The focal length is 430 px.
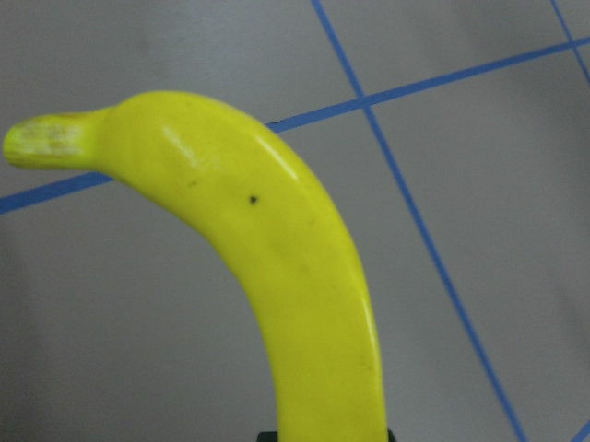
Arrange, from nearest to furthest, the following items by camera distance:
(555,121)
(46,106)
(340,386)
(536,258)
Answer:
(340,386) < (46,106) < (536,258) < (555,121)

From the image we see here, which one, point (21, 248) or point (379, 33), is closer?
point (21, 248)

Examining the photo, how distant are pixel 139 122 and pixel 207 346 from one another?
0.692 ft

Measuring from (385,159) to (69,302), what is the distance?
286 mm

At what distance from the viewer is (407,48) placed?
1.464ft

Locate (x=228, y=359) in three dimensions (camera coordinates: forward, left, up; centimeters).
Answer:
(30.5, 4.8, -9.8)

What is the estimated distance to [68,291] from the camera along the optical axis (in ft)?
0.893

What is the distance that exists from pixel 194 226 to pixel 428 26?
43.8 centimetres

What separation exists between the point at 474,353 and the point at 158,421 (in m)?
0.284

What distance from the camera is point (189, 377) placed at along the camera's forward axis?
11.50 inches

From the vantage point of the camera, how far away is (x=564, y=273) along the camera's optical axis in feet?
1.572

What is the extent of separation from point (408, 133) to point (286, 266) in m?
0.344

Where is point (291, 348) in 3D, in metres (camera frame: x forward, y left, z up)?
(0.118, 0.001, -0.035)

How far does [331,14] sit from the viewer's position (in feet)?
1.350

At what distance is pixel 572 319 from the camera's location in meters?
0.468

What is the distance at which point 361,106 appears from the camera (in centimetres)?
40.5

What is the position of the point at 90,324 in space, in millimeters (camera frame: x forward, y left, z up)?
(274, 131, -65)

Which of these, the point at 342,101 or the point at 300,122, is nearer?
the point at 300,122

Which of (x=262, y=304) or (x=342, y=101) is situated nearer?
(x=262, y=304)

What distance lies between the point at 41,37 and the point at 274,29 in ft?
0.603

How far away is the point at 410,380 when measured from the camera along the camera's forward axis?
1.196 feet

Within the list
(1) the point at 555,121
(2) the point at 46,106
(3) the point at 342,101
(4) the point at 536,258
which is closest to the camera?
(2) the point at 46,106

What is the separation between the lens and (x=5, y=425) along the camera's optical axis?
0.804 feet
